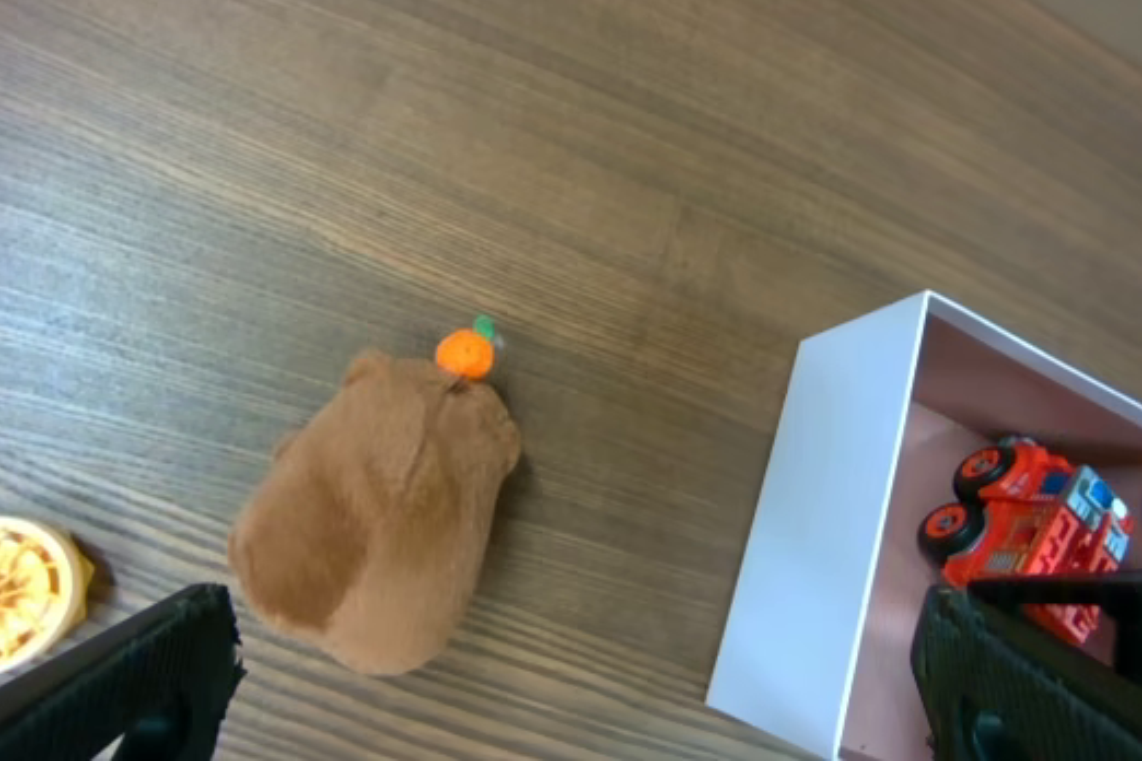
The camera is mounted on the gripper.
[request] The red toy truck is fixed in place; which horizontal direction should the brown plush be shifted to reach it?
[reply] right
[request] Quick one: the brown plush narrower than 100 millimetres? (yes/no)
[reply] yes
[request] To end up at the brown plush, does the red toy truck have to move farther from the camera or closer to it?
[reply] closer
